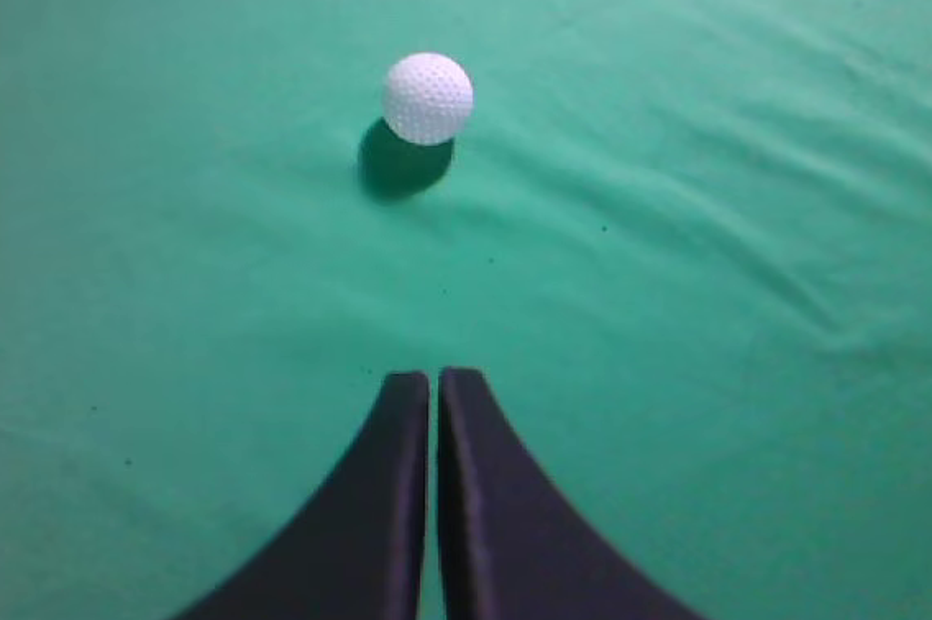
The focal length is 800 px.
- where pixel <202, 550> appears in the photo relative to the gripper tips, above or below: below
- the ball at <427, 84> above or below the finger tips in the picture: above
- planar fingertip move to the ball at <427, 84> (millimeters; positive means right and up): (-3, 5)
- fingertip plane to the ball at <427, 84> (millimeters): 233
